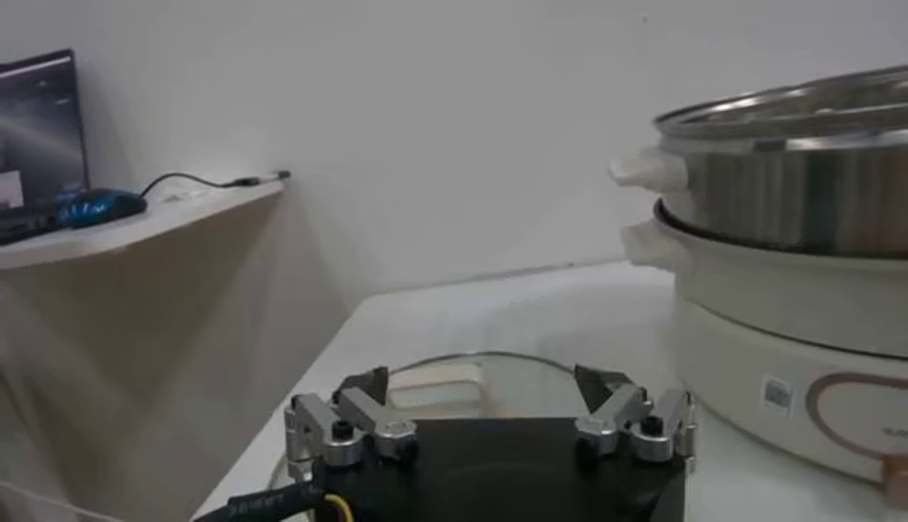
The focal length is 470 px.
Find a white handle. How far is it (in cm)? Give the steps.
Pixel: (654, 170)
Edges: (609, 170), (685, 170)
Apparent size = 685 - 609 = 76 px
Real size ≈ 5.3 cm
Depth = focal length * real size / apparent size = 470 * 5.3 / 76 = 32.8 cm
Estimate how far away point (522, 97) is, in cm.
64.9
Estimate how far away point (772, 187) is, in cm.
25.1
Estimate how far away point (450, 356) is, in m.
0.51
